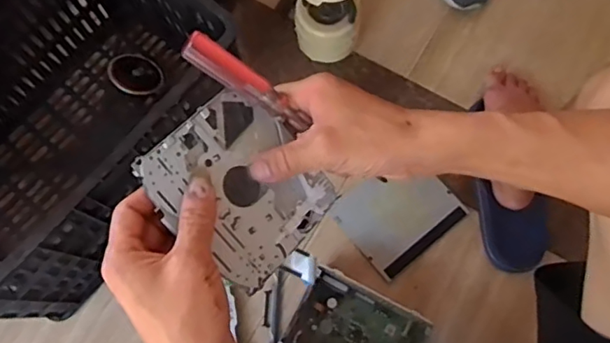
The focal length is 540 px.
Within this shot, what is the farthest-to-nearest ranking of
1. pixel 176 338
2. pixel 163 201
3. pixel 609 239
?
pixel 609 239, pixel 163 201, pixel 176 338

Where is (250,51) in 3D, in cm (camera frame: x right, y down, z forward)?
(-10.3, -22.7, 102.9)

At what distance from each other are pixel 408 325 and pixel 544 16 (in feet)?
1.958

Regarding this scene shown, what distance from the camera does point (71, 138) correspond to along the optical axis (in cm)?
92.4

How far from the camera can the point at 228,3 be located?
1.016 meters

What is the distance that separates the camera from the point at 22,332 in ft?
2.807

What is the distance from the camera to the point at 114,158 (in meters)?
0.653

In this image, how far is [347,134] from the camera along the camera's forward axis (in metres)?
0.380

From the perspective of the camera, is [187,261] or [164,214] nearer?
[187,261]

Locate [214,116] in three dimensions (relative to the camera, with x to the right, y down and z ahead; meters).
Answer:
(-0.066, -0.040, 0.399)

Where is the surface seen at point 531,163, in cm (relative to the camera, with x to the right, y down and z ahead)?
(15.8, -0.6, 37.9)

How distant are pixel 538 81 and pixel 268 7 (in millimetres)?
497

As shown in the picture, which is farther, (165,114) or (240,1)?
(240,1)

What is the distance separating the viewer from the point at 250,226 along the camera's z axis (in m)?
0.399

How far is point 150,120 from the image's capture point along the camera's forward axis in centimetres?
66.3

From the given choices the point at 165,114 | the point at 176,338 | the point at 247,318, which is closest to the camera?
the point at 176,338

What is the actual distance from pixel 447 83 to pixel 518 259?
322 millimetres

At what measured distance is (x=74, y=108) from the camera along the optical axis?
0.942 m

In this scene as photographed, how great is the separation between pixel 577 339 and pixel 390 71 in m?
0.547

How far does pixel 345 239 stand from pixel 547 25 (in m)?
0.529

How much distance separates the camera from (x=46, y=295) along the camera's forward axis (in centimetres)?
73.6

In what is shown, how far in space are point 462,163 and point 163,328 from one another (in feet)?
0.753

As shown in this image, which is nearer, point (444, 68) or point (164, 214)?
point (164, 214)
